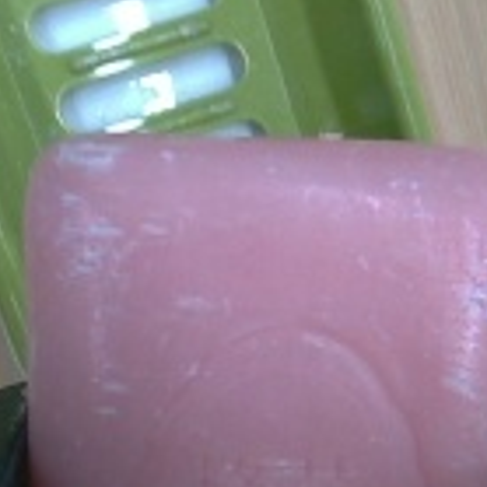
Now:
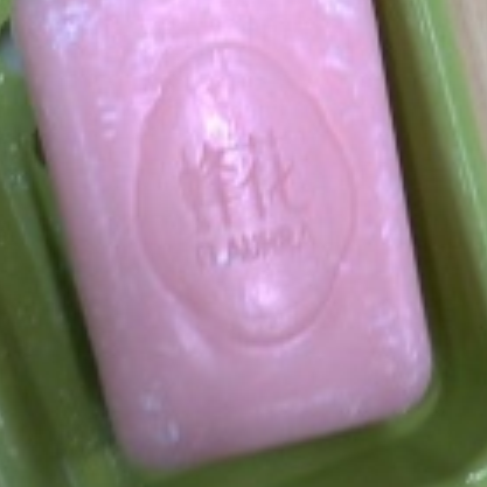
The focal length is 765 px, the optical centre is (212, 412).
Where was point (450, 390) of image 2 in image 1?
hidden
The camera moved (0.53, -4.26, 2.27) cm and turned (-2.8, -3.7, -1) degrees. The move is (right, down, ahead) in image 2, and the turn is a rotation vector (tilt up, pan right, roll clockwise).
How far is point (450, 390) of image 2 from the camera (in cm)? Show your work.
In image 1: hidden, so can't triangulate
Depth: about 14.0 cm
